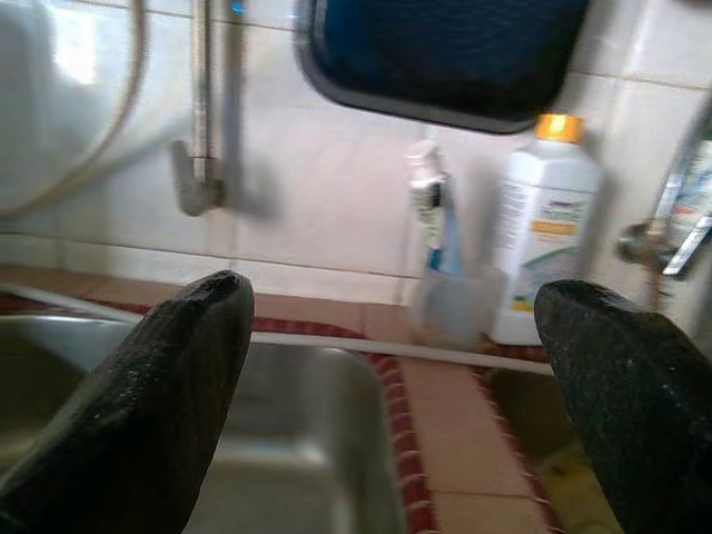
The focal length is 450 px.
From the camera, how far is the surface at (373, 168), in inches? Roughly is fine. 19
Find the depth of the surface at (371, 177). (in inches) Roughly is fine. 19
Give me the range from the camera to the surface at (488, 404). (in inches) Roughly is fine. 14
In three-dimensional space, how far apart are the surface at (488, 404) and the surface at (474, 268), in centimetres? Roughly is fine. 12
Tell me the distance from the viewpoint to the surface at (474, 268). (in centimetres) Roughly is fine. 42
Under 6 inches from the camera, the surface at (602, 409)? yes
